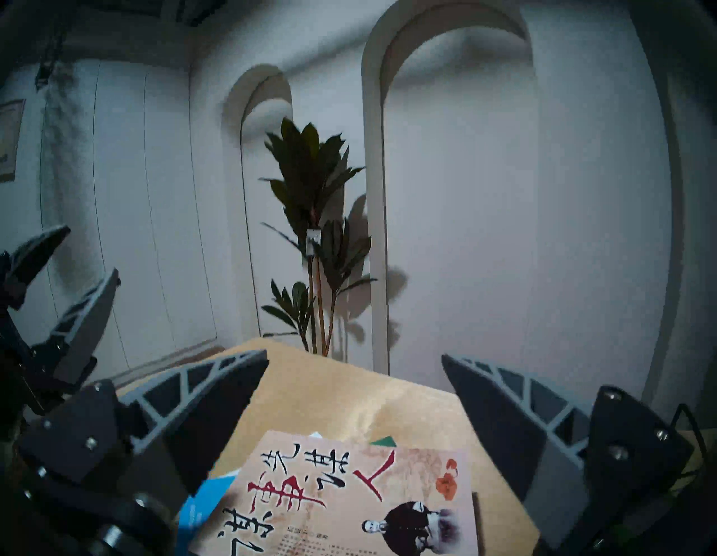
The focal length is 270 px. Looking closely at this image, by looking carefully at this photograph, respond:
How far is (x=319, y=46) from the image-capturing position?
53.10 inches

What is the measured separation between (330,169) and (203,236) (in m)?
1.676

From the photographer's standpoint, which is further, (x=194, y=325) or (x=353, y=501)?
(x=194, y=325)

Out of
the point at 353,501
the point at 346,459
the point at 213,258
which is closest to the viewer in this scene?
the point at 353,501

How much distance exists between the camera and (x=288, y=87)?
1.740 m

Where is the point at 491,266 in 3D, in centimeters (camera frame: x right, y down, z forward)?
(66.5, -5.7, 129.3)

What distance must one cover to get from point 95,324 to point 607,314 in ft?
4.560

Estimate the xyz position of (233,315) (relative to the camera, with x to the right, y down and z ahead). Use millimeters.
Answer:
(-1085, 335, 2383)

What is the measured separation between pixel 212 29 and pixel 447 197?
235.1 centimetres

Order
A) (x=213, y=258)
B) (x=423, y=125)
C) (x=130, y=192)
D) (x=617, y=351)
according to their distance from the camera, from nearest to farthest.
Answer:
(x=617, y=351) < (x=423, y=125) < (x=130, y=192) < (x=213, y=258)

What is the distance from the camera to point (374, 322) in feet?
5.041

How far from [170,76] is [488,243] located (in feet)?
8.954

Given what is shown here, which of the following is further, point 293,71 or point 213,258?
point 213,258

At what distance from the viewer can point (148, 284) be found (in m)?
2.072

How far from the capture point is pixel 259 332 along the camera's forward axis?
247.8cm

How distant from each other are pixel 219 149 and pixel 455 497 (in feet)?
7.988

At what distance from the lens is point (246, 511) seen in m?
0.205

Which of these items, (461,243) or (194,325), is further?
(194,325)

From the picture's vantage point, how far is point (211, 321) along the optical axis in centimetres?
257.0

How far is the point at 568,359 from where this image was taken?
1.038 m

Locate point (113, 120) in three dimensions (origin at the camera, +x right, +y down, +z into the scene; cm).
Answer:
(-180.3, -117.9, 163.2)

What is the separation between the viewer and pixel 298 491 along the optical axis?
0.747ft

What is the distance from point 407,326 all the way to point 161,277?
2.041m
